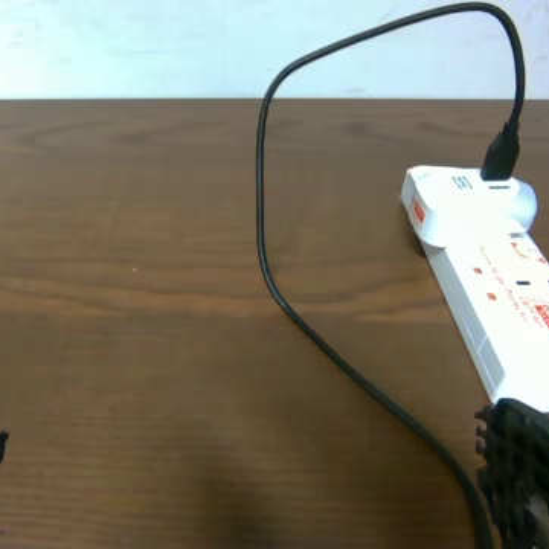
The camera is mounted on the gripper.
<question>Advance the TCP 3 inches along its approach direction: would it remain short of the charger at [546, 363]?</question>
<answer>Yes</answer>
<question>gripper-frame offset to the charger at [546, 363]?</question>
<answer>Right by 15.2 centimeters, down by 6.6 centimeters, forward by 12.4 centimeters</answer>
